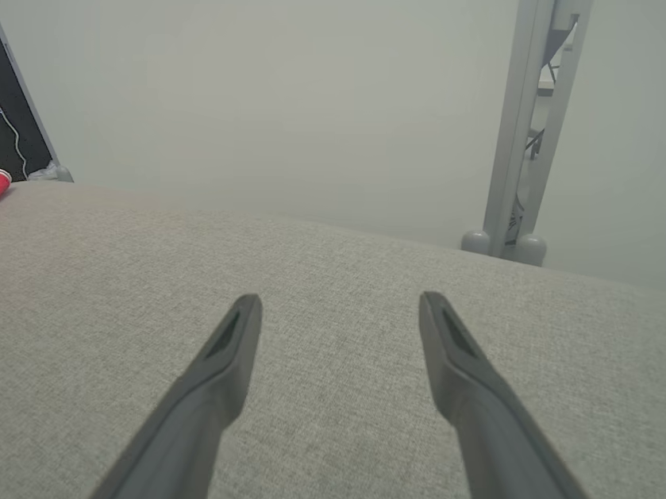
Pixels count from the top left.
- Need depth of the pale grey metal post at column 525, row 112 from the camera. Tell me briefly.
- Somewhere near 18.6 inches.
- is the point at column 3, row 366 closer than 20 inches to the camera
- Yes
- Quick one: depth of the point at column 123, row 109? Tell me briefly.
- Depth: 29.9 inches.
